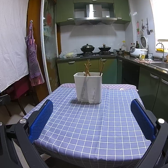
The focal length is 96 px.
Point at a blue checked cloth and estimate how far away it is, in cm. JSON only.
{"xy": [91, 121], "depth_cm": 37.8}
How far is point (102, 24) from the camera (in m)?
2.279
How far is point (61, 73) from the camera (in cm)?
199.9
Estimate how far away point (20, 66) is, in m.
1.086
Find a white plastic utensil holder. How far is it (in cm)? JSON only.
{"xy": [88, 87], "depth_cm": 49.1}
